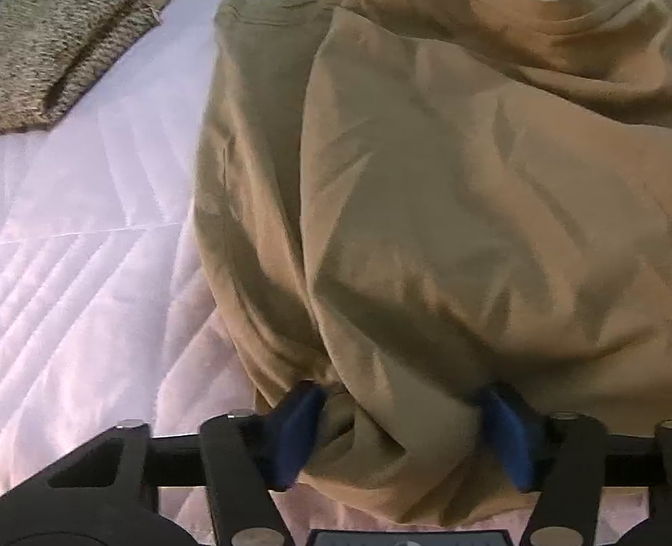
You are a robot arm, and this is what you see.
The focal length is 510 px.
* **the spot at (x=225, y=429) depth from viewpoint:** 10.0 cm.
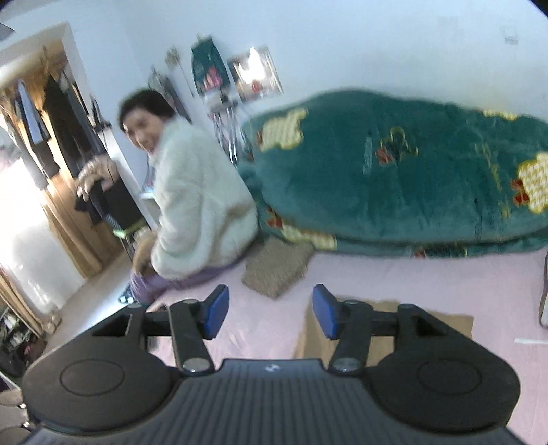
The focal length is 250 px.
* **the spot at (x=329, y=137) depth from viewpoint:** 80.1 cm.
